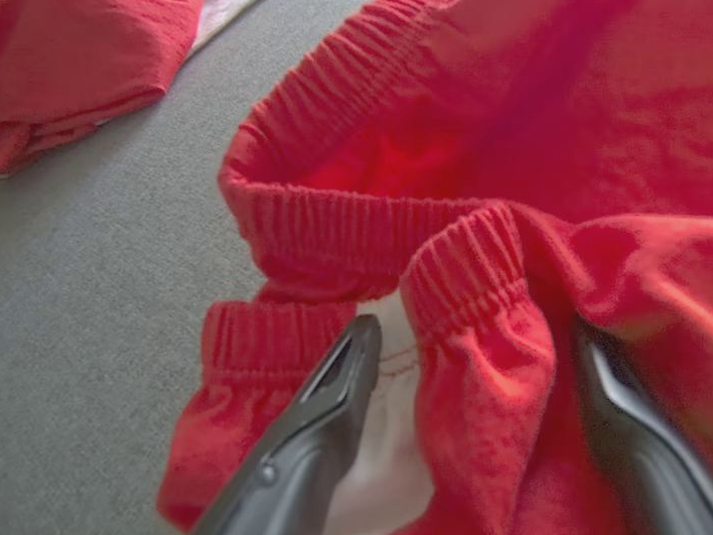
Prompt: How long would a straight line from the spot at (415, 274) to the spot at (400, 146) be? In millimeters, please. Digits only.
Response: 36

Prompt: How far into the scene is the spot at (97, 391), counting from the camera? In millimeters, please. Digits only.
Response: 167

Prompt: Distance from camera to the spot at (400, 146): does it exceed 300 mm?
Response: nope

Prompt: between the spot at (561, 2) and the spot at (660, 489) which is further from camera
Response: spot at (561, 2)

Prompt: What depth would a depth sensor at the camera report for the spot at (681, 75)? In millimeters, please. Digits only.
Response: 96

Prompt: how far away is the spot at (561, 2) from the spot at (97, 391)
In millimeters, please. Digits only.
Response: 166

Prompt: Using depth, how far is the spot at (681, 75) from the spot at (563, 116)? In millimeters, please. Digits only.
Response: 27

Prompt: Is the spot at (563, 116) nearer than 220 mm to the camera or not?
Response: yep

